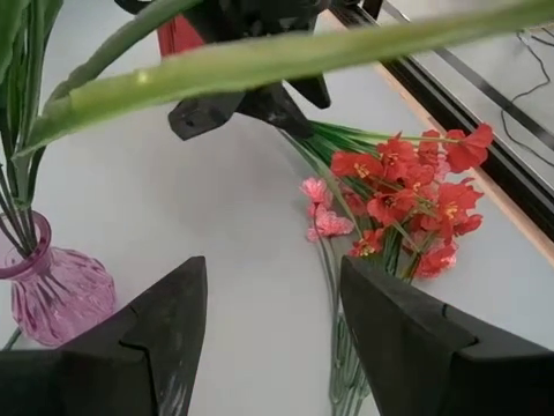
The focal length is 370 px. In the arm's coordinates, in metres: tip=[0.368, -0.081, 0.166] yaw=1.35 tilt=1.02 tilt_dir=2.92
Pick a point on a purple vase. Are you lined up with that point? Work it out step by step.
Purple vase: at (64, 294)
Spot straight below the gripper: (255, 396)
Gap right in the image ≈ -0.110 m
Gap up in the image ≈ 0.040 m
Image right, in the arm's axes = (cos(yaw), sin(yaw)) = (cos(1.35), sin(1.35)) = (0.219, 0.976)
Image up, in the arm's axes = (-sin(yaw), cos(yaw)) = (-0.976, 0.219)
Move = gap right * image right + gap up * image up = -0.110 * (0.219, 0.976) + 0.040 * (-0.976, 0.219) = (-0.063, -0.099) m
Goal = tip + move = (0.368, -0.081) + (-0.063, -0.099) = (0.305, -0.180) m
Length of the move = sqrt((-0.063)^2 + (-0.099)^2) = 0.117 m
Lined up (within 0.02 m)? 0.117 >= 0.02, so no
